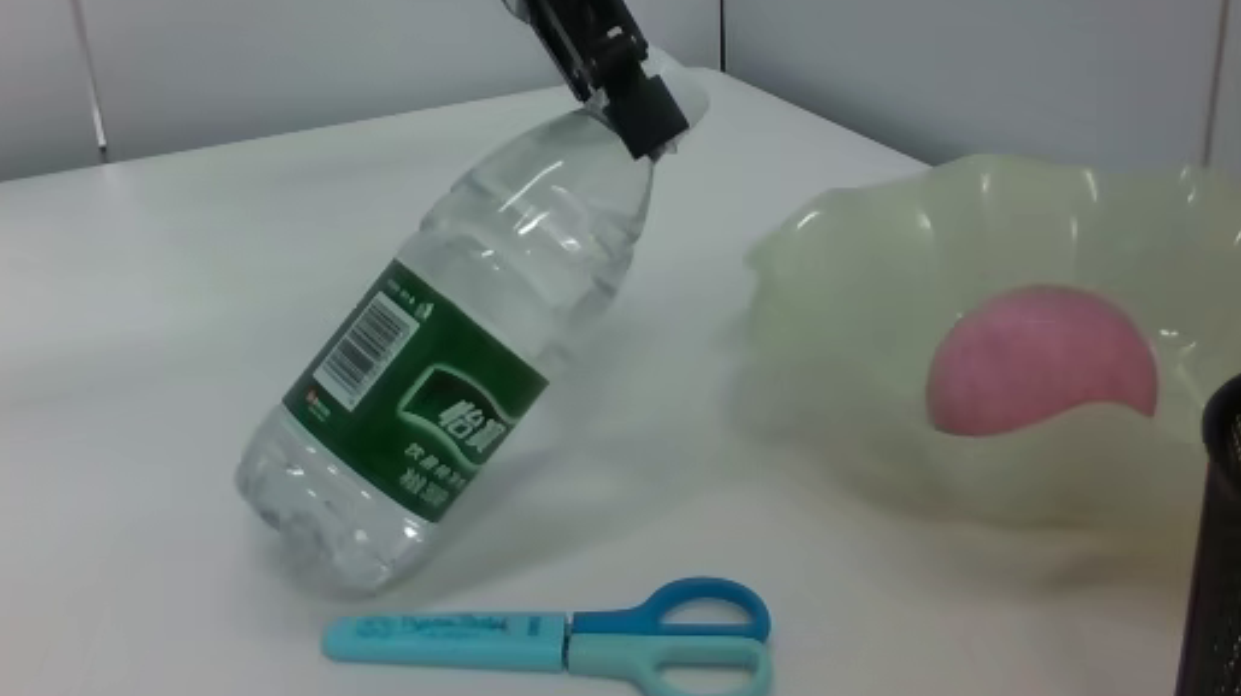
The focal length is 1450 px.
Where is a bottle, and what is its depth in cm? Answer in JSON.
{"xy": [427, 379], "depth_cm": 41.1}
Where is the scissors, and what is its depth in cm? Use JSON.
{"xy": [630, 644], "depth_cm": 39.7}
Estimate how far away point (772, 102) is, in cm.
86.7
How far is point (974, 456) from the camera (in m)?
0.406
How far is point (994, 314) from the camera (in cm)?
45.7
